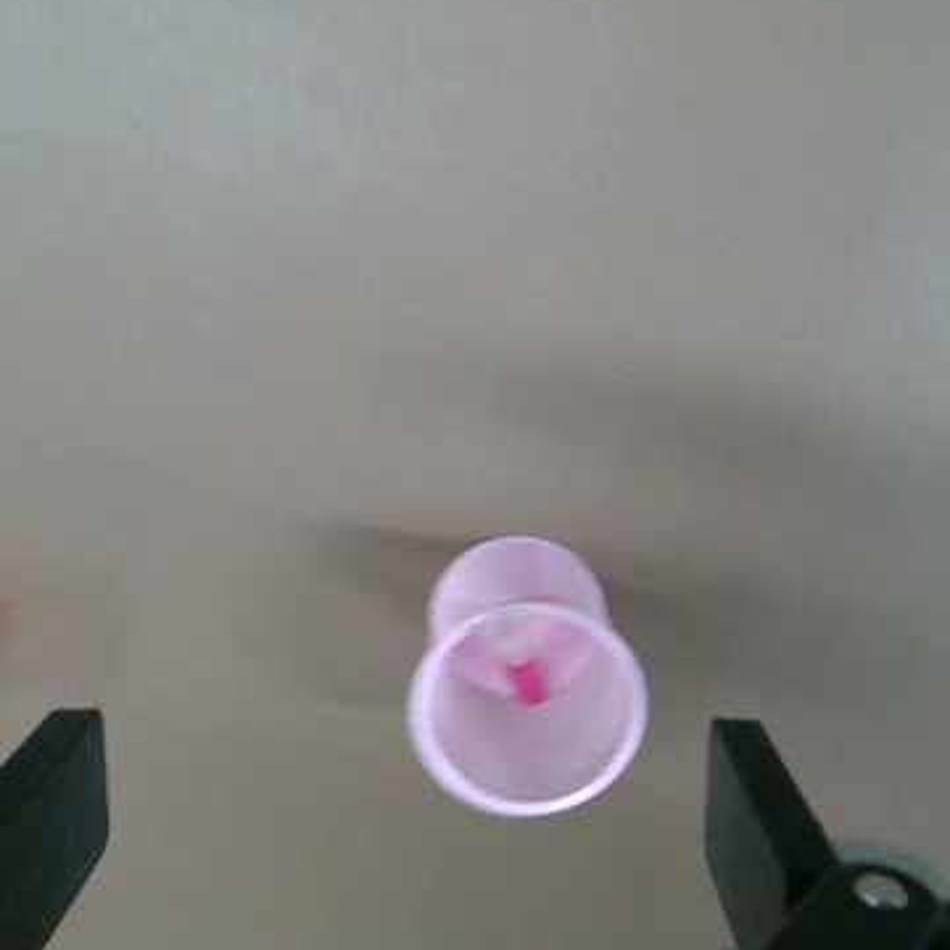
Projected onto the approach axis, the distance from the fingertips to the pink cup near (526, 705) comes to 305 millimeters.
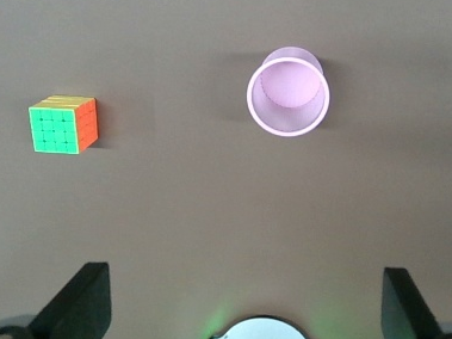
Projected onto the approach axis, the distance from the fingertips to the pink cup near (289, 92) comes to 433 millimeters.
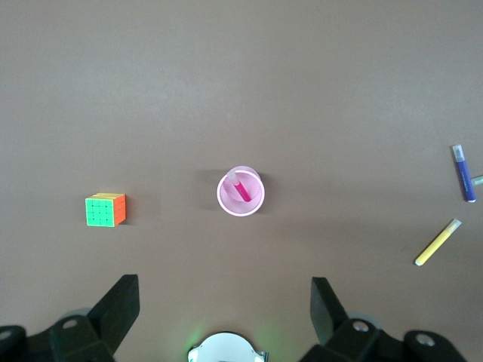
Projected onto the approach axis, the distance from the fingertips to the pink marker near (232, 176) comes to 445 millimeters.
